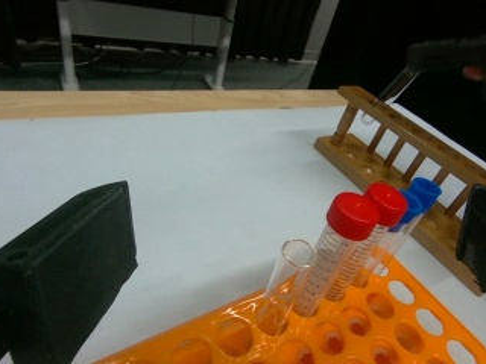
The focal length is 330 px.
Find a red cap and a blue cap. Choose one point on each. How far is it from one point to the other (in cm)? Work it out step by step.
Red cap: pixel (353, 214), depth ≈ 13.6 cm
Blue cap: pixel (424, 188), depth ≈ 18.2 cm
Difference across the image ≈ 5.3 cm
Depth difference = 18.2 − 13.6 = 4.6 cm
Total distance = √(difference across the image² + depth difference²) = √(5.3² + 4.6²) = 7.0 cm
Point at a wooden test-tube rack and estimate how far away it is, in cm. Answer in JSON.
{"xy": [354, 156], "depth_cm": 40.5}
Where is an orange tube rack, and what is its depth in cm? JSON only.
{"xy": [388, 325], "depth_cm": 18.6}
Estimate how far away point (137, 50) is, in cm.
204.3
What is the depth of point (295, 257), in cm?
14.5
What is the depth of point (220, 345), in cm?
15.5
